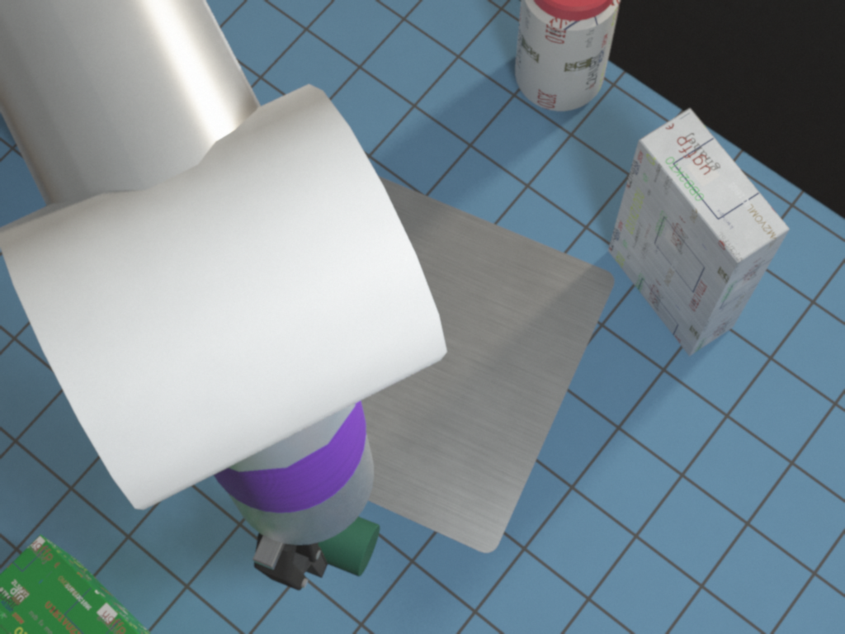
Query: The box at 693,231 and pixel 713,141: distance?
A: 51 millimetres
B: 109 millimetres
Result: A
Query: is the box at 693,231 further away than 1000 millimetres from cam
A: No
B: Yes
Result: A
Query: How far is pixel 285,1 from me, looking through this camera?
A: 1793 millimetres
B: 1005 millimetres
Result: B
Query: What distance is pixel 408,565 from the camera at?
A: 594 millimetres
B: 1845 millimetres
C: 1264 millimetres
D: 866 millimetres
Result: D
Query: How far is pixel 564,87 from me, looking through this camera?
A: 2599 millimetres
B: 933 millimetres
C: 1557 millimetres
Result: B
